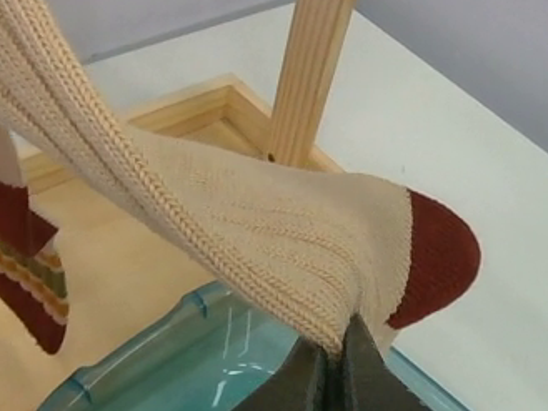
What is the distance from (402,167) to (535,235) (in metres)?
0.165

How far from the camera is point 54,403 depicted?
0.395 meters

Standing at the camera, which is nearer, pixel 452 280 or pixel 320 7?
pixel 452 280

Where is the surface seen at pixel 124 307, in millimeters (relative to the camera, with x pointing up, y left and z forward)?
(-83, 121, 541)

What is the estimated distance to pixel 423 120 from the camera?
2.618 ft

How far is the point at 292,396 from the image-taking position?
0.318 feet

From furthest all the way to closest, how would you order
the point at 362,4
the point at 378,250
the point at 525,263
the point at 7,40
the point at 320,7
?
1. the point at 362,4
2. the point at 525,263
3. the point at 320,7
4. the point at 378,250
5. the point at 7,40

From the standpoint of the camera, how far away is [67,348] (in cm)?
50.6

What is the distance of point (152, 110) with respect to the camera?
0.647 metres

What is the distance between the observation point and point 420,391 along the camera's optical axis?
1.449 feet

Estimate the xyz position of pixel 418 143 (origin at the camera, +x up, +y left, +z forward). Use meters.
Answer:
(0.073, -0.171, 0.764)

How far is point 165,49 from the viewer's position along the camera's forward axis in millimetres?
798

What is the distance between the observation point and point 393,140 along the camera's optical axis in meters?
0.760

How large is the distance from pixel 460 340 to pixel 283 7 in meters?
0.539

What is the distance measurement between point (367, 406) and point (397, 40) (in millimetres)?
936

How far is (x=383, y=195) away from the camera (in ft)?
0.547

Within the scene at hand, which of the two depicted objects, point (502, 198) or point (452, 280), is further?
point (502, 198)

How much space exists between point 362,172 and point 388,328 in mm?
561

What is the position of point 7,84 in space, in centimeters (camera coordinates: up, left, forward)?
(2.1, 4.6, 11.9)

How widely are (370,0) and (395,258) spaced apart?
2.905 ft

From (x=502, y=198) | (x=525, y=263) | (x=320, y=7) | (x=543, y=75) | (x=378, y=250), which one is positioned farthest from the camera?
(x=543, y=75)

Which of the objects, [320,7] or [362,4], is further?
[362,4]

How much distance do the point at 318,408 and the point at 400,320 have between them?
2.76 inches
